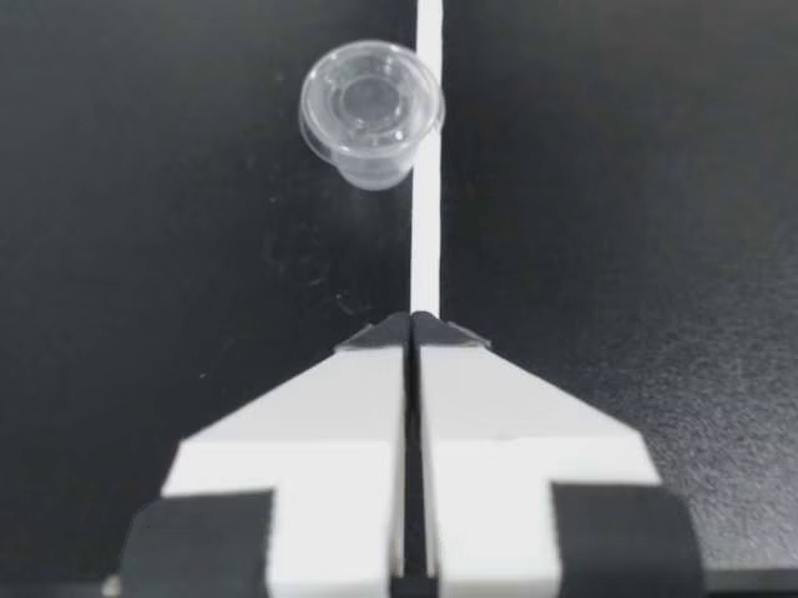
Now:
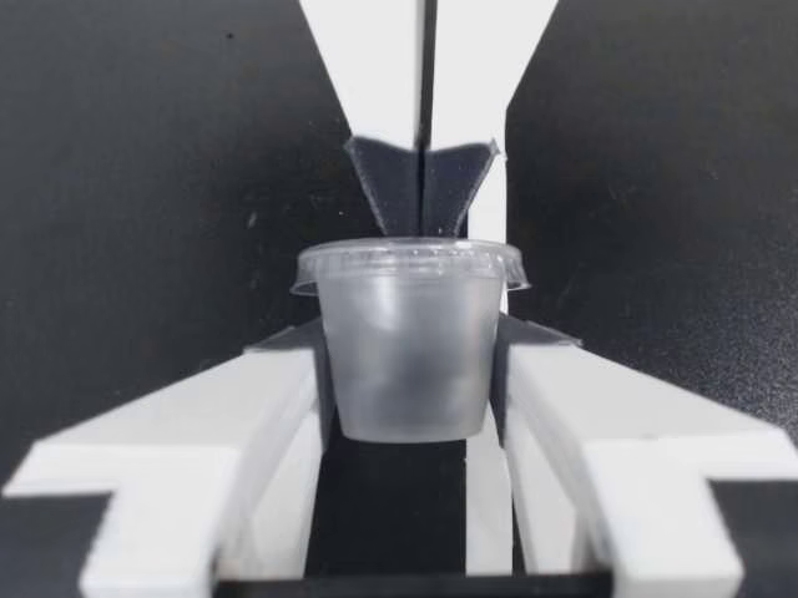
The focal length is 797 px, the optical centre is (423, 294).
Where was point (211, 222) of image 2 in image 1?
[255, 77]
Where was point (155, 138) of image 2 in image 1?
[217, 27]
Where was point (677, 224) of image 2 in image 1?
[547, 79]
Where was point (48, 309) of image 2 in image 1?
[155, 127]
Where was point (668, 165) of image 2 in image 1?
[544, 44]
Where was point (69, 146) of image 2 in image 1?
[161, 32]
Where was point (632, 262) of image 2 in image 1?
[518, 100]
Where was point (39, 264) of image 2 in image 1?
[147, 101]
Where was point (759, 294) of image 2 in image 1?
[595, 119]
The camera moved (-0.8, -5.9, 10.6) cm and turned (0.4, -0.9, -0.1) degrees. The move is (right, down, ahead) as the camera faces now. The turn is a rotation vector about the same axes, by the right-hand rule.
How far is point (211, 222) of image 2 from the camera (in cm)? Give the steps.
Match in image 1: (255, 77)
Lens distortion: small
Corrected for the turn = (255, 77) rotated by (-0.4, 0.9, 0.1) degrees = (269, 83)
Disparity in y = 83 - 222 = -139 px
Pixels from centre = 83 - 294 = -211 px
Depth = (focal length * move down - pixels from centre * move ahead) / disparity = (797 * (-5.9) - (-211) * 10.6) / (-139) = (-4702.3 - (-2236.6)) / (-139) = -2465.7 / (-139) = 17.7 cm
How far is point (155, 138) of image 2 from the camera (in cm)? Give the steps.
Match in image 1: (217, 27)
Lens distortion: small
Corrected for the turn = (217, 27) rotated by (-0.4, 0.9, 0.1) degrees = (231, 34)
Disparity in y = 34 - 138 = -104 px
Pixels from centre = 34 - 294 = -260 px
Depth = (focal length * move down - pixels from centre * move ahead) / disparity = (797 * (-5.9) - (-260) * 10.6) / (-104) = (-4702.3 - (-2756)) / (-104) = -1946.3 / (-104) = 18.7 cm
